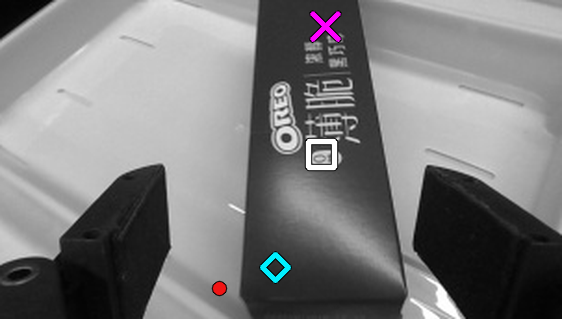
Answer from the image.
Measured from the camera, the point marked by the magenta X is 0.206m away.
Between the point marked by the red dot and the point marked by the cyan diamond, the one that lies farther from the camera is the point marked by the red dot.
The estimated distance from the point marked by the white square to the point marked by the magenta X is 0.080m.
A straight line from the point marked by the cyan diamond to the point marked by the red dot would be 0.059m long.
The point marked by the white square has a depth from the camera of 0.160m.
